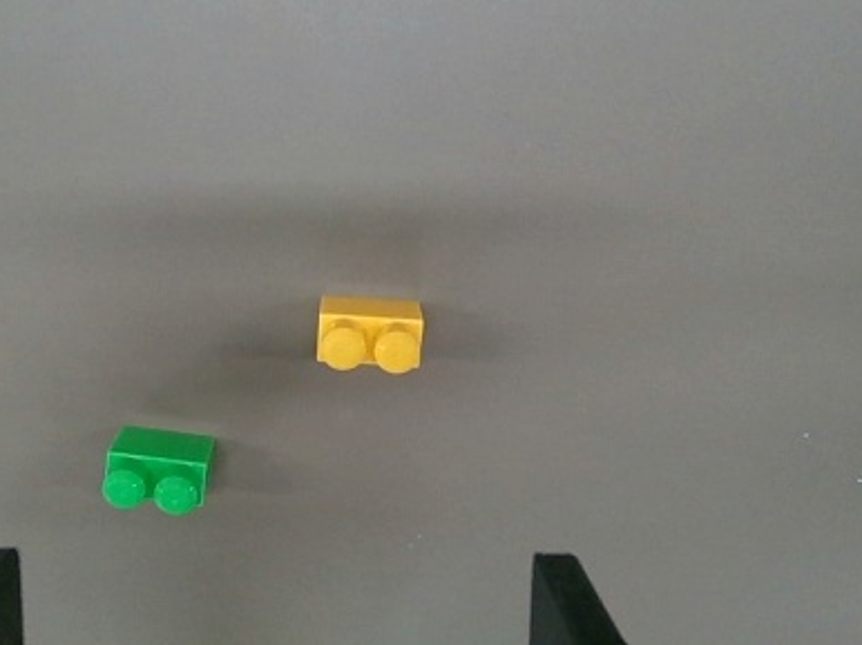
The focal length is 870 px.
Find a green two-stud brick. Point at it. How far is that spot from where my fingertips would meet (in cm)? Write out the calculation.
Where the fingertips would meet: at (280, 571), depth ≈ 16.4 cm
Green two-stud brick: at (152, 463), depth ≈ 53.8 cm
Ahead = object depth − fingertip depth = 53.8 − 16.4 = 37.4 cm
Right of the fingertips ≈ -10.3 cm
Down from the fingertips ≈ 7.4 cm
Straight-line distance = √(ahead² + right² + down²) = √(37.4² + (-10.3)² + 7.4²) = 39.5 cm
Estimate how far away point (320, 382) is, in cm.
56.8
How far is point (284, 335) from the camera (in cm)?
56.0
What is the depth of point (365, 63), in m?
0.517
